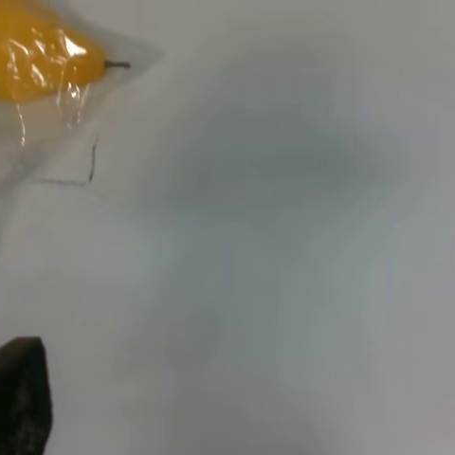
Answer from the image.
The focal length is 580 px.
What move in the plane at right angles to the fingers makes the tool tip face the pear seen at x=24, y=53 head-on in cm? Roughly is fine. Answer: 15 centimetres to the left and 3 centimetres up
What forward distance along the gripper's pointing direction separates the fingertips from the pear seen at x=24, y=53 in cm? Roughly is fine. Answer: 33 centimetres
